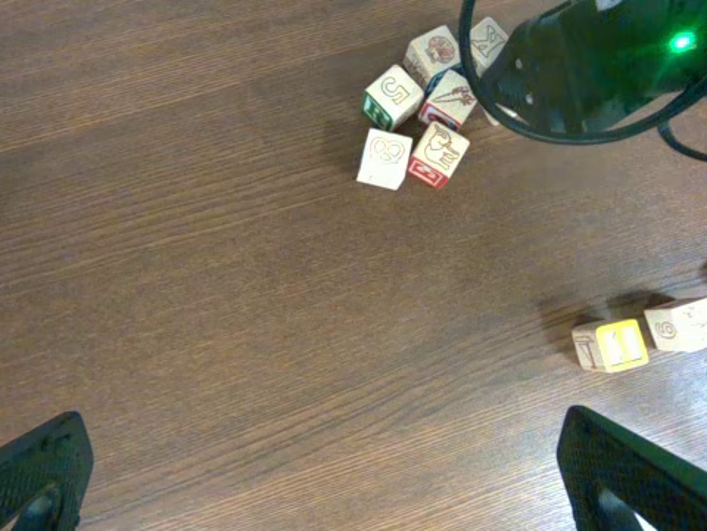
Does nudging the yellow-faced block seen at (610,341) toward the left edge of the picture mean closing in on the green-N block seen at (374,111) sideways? yes
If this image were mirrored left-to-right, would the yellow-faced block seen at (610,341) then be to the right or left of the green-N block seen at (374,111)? left
